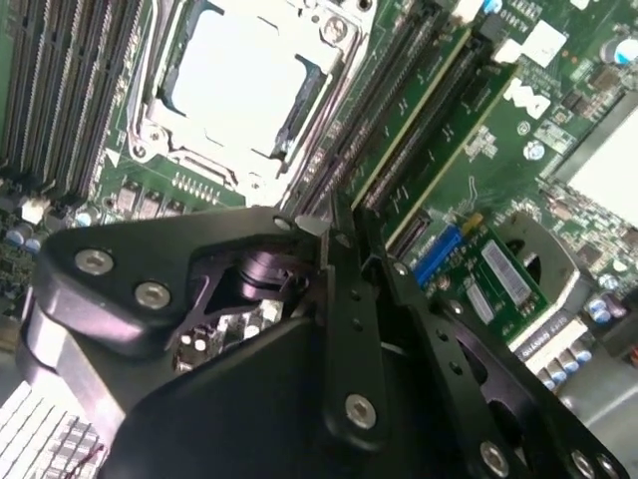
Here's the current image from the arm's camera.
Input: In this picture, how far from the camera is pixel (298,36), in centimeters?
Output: 14.2 centimeters, roughly.
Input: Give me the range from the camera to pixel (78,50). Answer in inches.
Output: Close to 5.9 inches.
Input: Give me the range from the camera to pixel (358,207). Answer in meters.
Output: It's about 0.160 meters away.
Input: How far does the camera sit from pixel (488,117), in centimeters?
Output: Pixel (488,117) sits about 16.3 centimeters away.
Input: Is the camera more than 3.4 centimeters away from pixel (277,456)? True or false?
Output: true
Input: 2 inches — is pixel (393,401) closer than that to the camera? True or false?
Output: false
